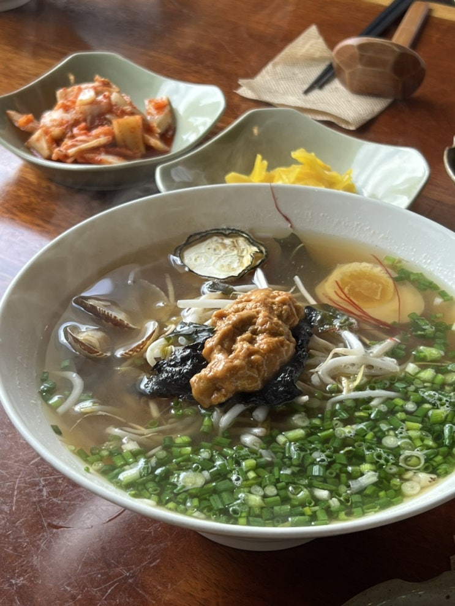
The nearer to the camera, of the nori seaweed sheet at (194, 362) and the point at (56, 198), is the nori seaweed sheet at (194, 362).
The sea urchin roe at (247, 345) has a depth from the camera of 39.4 centimeters.
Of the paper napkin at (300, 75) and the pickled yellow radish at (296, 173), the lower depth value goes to the pickled yellow radish.
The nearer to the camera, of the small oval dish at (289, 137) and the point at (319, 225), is the point at (319, 225).
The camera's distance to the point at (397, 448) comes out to 38.2 centimeters.
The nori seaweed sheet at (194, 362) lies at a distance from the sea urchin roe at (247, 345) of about 2.5 centimeters.
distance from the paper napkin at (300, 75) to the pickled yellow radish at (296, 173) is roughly 14.8 centimeters
